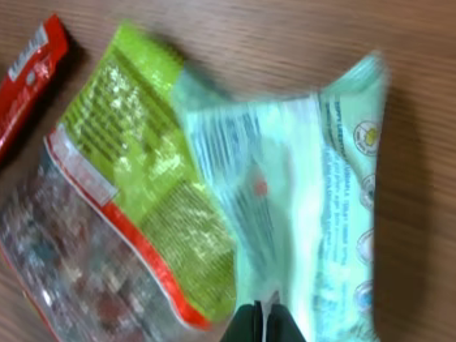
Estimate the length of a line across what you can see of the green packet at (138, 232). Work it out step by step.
True size ≈ 12.8 cm
Edges: (63, 115), (200, 330)
Size in pixels = sqrt((200 - 63)^2 + (330 - 115)^2) = 255 px
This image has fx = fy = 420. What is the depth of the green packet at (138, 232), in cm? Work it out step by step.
Depth = focal length * true size / size in pixels = 420 * 12.8 / 255 = 21.1 cm
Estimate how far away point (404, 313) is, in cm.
18.0
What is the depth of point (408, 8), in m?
0.165
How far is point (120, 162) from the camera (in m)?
0.203
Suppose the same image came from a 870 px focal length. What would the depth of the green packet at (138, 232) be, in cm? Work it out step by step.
Depth = focal length * true size / size in pixels = 870 * 12.8 / 255 = 43.7 cm
